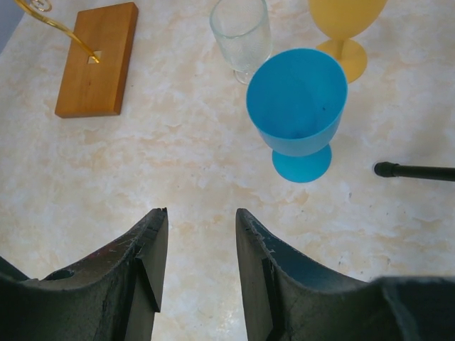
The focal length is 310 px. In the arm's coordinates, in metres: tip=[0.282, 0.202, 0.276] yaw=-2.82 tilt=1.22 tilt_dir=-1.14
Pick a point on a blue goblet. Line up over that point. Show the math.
Blue goblet: pixel (298, 84)
Spot straight below the gripper: (263, 255)
Error right in the picture ~ 0.058 m
Error up in the picture ~ 0.148 m
Picture right, in the arm's axes = (cos(yaw), sin(yaw)) = (cos(-2.82), sin(-2.82)) = (-0.949, -0.316)
Picture up, in the arm's axes = (-sin(yaw), cos(yaw)) = (0.316, -0.949)
Move = error right * picture right + error up * picture up = 0.058 * (-0.949, -0.316) + 0.148 * (0.316, -0.949) = (-0.008, -0.159) m
Target = tip + move = (0.282, 0.202) + (-0.008, -0.159) = (0.274, 0.043) m
Length of the move = sqrt((-0.008)**2 + (-0.159)**2) = 0.159 m
Lined up to begin with (within 0.02 m)? 0.159 >= 0.02, so no
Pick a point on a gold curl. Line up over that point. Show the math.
Gold curl: pixel (37, 17)
Spot straight below the gripper: (263, 255)
Error right in the picture ~ -0.283 m
Error up in the picture ~ 0.321 m
Picture right, in the arm's axes = (cos(yaw), sin(yaw)) = (cos(-2.82), sin(-2.82)) = (-0.949, -0.316)
Picture up, in the arm's axes = (-sin(yaw), cos(yaw)) = (0.316, -0.949)
Move = error right * picture right + error up * picture up = -0.283 * (-0.949, -0.316) + 0.321 * (0.316, -0.949) = (0.370, -0.215) m
Target = tip + move = (0.282, 0.202) + (0.370, -0.215) = (0.652, -0.013) m
Length of the move = sqrt(0.370**2 + (-0.215)**2) = 0.428 m
Lined up to begin with (within 0.02 m)? 0.428 >= 0.02, so no
